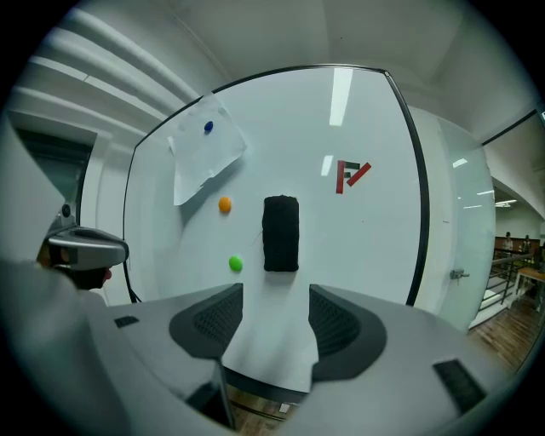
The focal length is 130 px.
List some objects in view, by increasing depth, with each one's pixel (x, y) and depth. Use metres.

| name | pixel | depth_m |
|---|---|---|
| red magnetic strip | [367, 166] | 0.178 |
| black whiteboard eraser | [280, 219] | 0.186 |
| black magnetic strip | [349, 165] | 0.187 |
| red magnetic strip | [341, 164] | 0.191 |
| green round magnet | [235, 262] | 0.234 |
| orange round magnet | [225, 203] | 0.242 |
| white paper sheet | [199, 157] | 0.278 |

